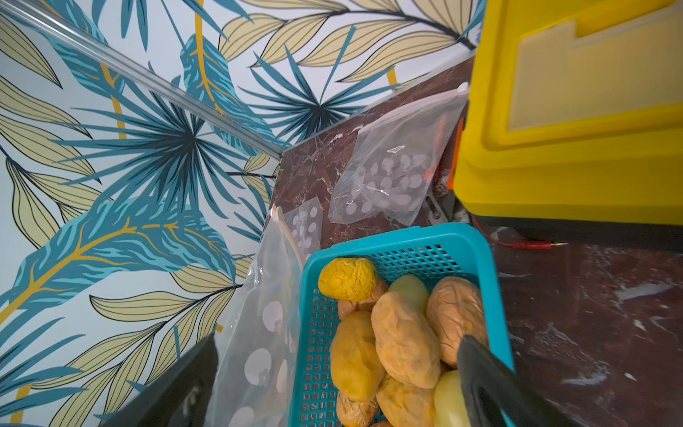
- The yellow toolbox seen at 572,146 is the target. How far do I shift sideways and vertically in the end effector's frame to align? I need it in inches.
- 4.9 inches right, 2.4 inches up
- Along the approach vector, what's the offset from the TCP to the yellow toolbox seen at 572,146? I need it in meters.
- 0.066 meters
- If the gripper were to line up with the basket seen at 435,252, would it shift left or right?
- right
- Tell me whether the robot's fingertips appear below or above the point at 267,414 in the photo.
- above
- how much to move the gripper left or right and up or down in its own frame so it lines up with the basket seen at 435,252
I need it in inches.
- 4.4 inches right, 3.0 inches down
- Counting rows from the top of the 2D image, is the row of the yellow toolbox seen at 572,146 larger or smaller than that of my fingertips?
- smaller
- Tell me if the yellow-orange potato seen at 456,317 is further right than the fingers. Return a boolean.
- true
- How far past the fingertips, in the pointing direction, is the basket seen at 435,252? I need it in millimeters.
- 164 millimeters
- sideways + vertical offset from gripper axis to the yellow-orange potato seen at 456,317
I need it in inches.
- 4.9 inches right, 4.6 inches down
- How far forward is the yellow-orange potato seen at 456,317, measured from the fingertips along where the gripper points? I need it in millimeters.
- 115 millimeters
